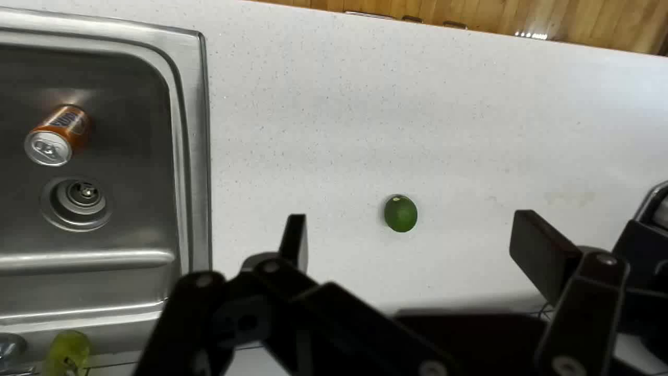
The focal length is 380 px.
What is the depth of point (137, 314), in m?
0.676
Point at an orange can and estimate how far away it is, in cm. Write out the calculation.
Location: (59, 136)
Opposite edges: (43, 120), (73, 151)
Size in pixels = sqrt((73 - 43)**2 + (151 - 120)**2) = 43 px
True size ~ 5.9 cm
Distance = focal length * true size / size in pixels = 380 * 5.9 / 43 = 52.1 cm
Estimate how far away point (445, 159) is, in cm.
66.5
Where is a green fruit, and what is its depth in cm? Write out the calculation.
Location: (400, 207)
Opposite edges: (400, 195), (400, 232)
Size in pixels = 232 - 195 = 37 px
True size ~ 6.3 cm
Distance = focal length * true size / size in pixels = 380 * 6.3 / 37 = 64.7 cm
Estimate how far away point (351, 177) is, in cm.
63.5
